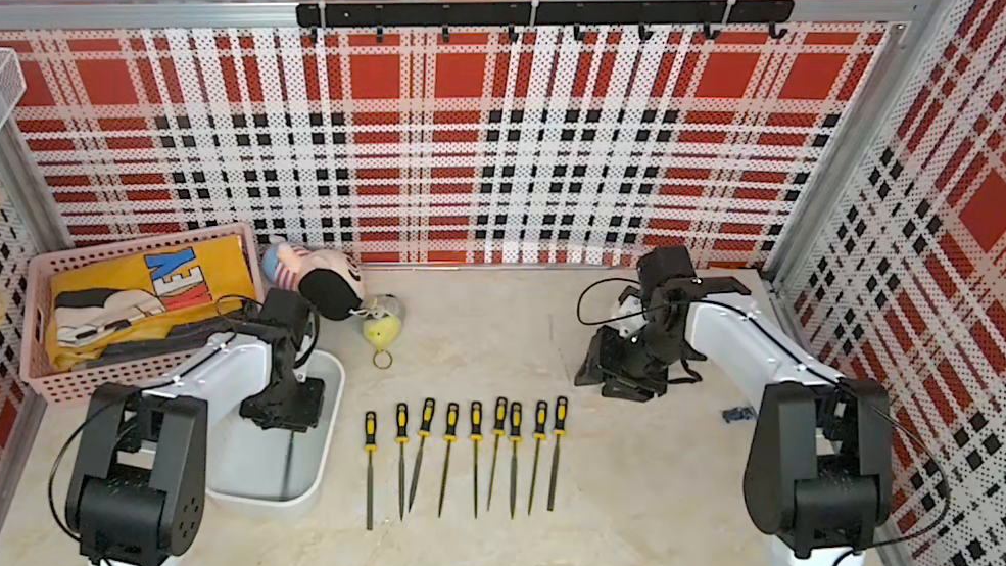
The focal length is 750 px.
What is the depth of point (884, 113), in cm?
100.9
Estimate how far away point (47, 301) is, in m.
1.12
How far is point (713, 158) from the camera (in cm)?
112.6
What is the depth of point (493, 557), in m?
0.93
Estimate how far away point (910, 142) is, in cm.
97.6
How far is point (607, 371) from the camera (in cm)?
92.6
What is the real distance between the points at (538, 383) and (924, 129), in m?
0.59
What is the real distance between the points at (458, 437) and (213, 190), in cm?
54.0
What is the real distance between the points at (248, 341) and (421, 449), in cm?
35.0
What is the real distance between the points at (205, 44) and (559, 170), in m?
0.54
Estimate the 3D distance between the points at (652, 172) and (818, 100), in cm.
23.6
